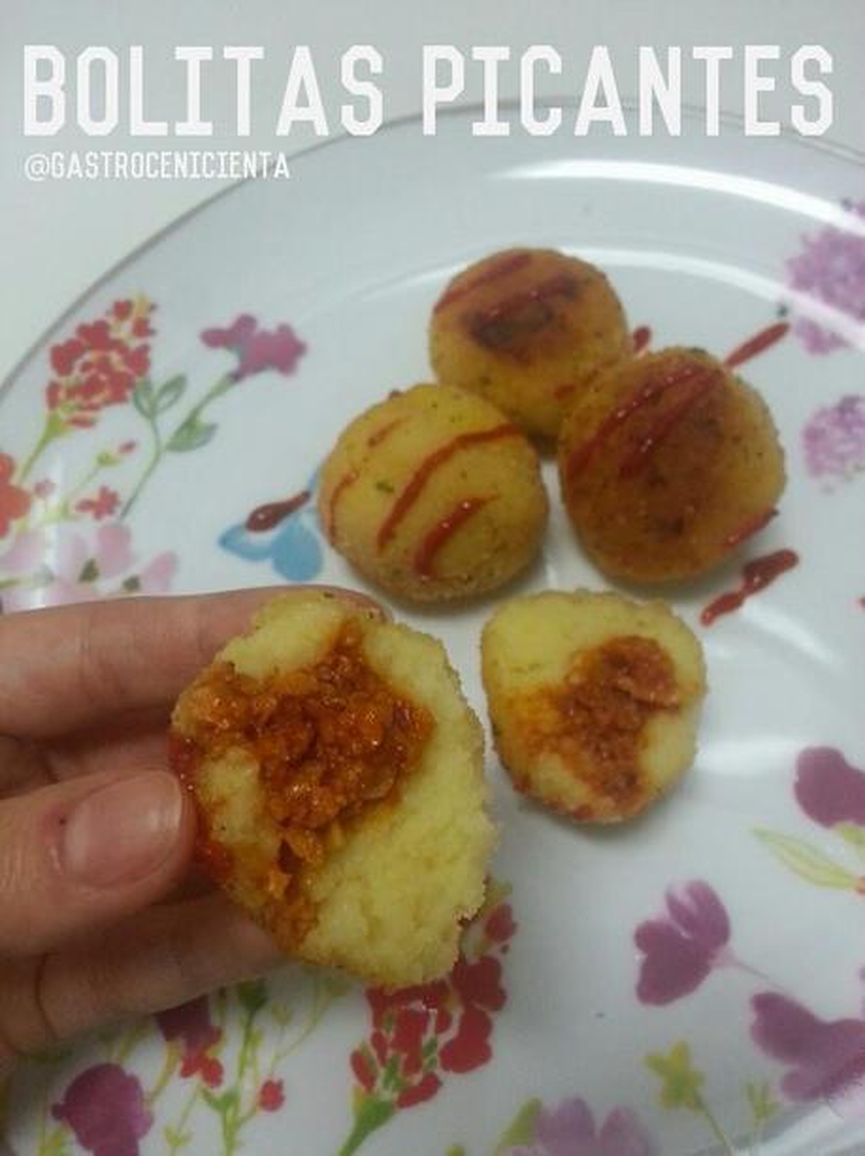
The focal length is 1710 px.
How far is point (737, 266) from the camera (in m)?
0.252
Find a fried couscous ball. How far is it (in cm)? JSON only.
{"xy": [338, 789], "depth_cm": 17.1}
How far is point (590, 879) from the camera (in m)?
0.214
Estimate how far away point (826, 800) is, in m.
0.217
